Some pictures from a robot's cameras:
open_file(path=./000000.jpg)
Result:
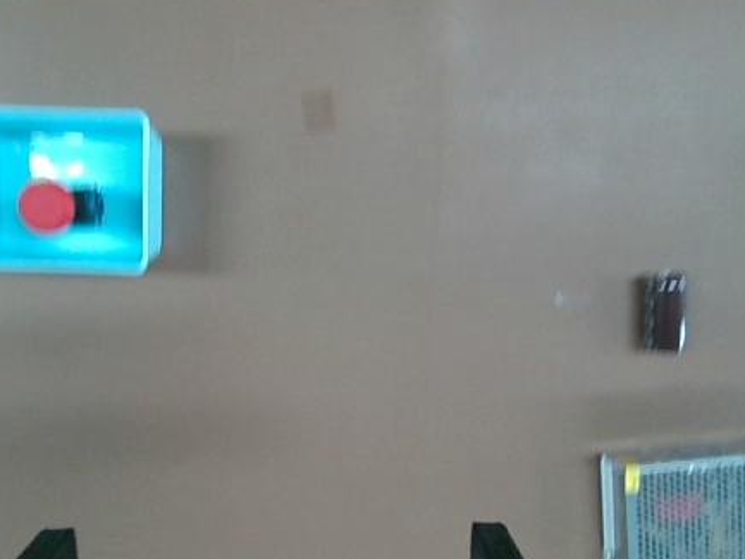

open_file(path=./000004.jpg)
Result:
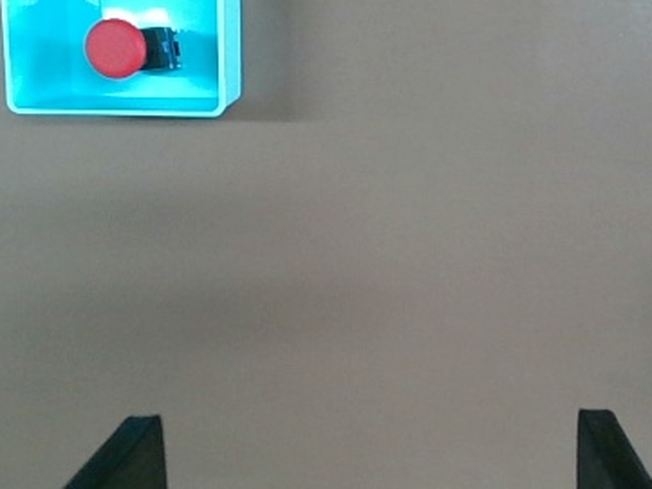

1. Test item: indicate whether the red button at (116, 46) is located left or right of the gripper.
left
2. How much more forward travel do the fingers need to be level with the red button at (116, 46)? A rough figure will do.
approx. 287 mm
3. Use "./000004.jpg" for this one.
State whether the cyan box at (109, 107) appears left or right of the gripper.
left
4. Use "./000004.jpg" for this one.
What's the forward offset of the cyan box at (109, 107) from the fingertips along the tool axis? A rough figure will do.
approx. 317 mm
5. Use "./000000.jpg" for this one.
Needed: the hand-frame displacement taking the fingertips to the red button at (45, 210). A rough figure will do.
left 175 mm, then up 90 mm, then forward 293 mm
